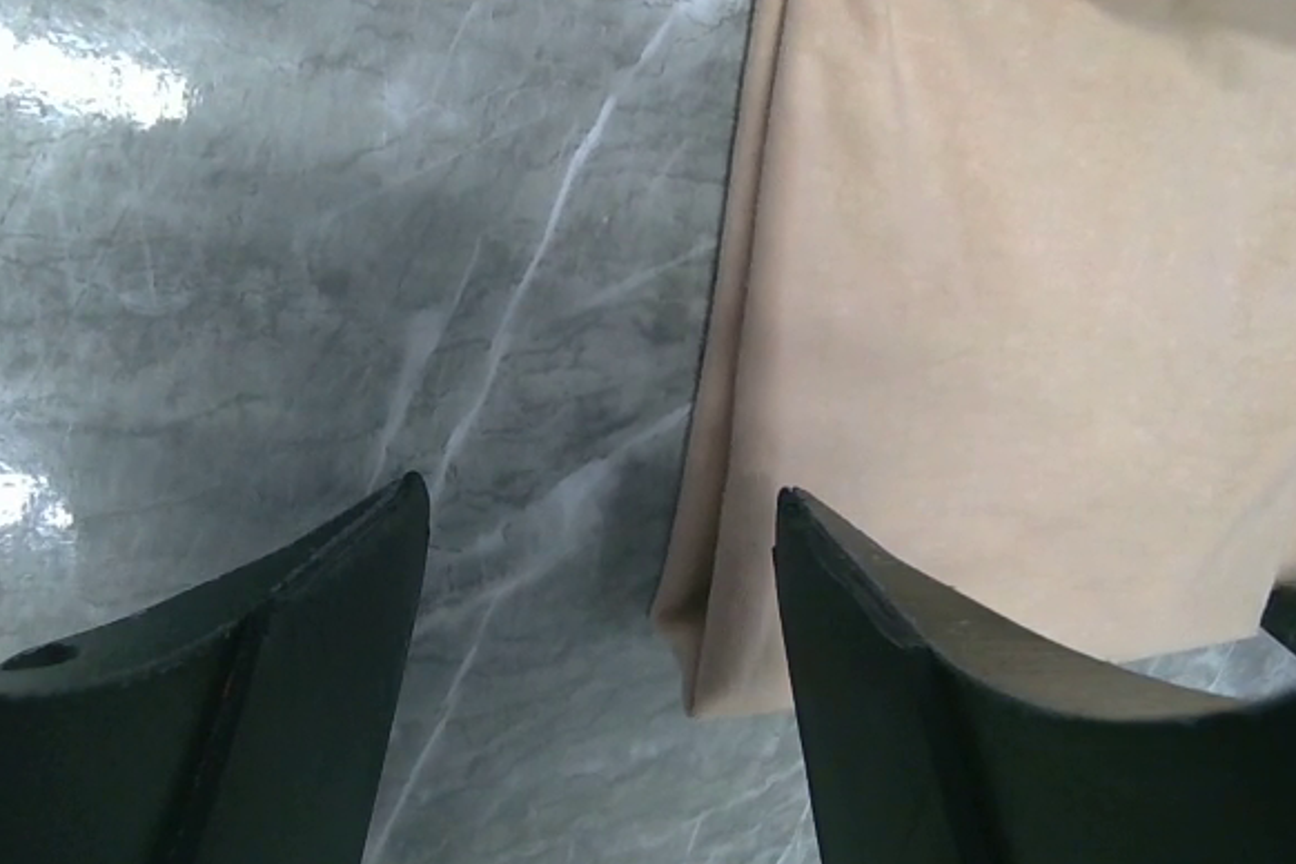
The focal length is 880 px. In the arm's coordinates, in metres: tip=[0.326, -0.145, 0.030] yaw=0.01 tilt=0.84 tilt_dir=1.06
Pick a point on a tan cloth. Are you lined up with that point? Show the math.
Tan cloth: at (1029, 321)
Spot straight below the gripper: (555, 477)
Error right in the image ≈ 0.117 m
Error up in the image ≈ 0.027 m
Image right, in the arm's axes = (cos(yaw), sin(yaw)) = (cos(0.01), sin(0.01)) = (1.000, 0.010)
Image up, in the arm's axes = (-sin(yaw), cos(yaw)) = (-0.010, 1.000)
Move = error right × image right + error up × image up = 0.117 × (1.000, 0.010) + 0.027 × (-0.010, 1.000) = (0.117, 0.028) m
New position = tip + move = (0.326, -0.145) + (0.117, 0.028) = (0.443, -0.117) m
Length of the move = √(0.117² + 0.028²) = 0.120 m
Lined up (within 0.02 m)? 0.120 ≥ 0.02, so no
